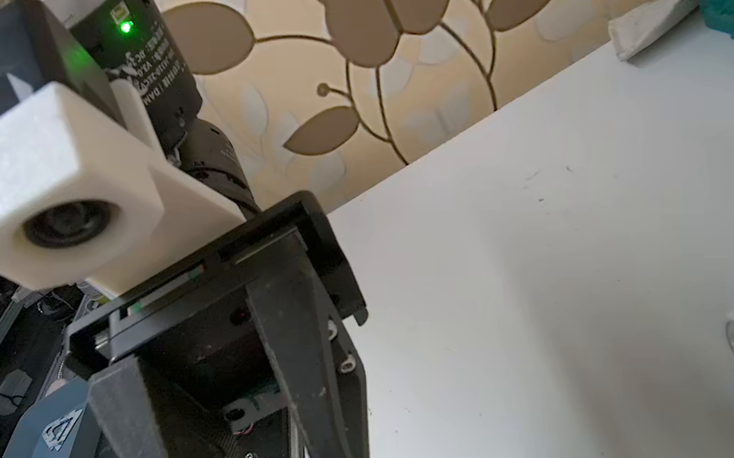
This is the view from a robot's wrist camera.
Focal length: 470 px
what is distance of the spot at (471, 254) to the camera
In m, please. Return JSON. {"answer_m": 0.497}
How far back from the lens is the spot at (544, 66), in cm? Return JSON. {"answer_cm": 69.1}
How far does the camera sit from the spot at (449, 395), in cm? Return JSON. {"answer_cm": 39.4}
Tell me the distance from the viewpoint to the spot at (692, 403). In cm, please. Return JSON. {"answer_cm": 32.2}
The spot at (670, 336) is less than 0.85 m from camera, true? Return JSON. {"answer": true}
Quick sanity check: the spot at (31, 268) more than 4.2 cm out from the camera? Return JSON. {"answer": true}
